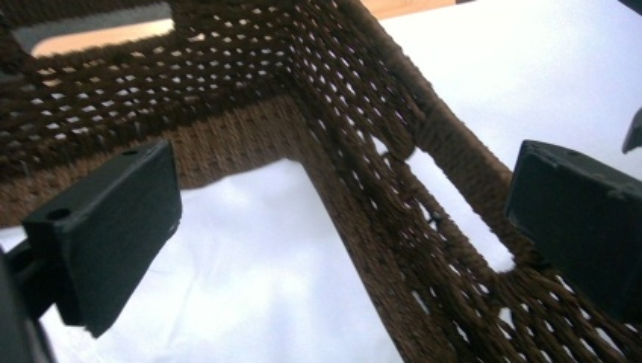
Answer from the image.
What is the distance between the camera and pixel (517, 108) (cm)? About 34 cm.
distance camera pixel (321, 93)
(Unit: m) About 0.25 m.
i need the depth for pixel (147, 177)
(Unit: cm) Around 7 cm.
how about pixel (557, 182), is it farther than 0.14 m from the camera nope
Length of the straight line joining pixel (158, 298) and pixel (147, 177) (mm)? It comes to 136 mm.
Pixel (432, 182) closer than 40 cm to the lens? yep
